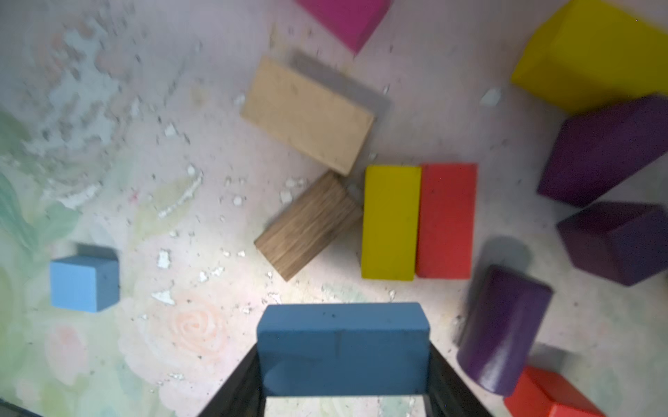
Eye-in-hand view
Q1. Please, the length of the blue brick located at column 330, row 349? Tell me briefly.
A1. close to 5.9cm

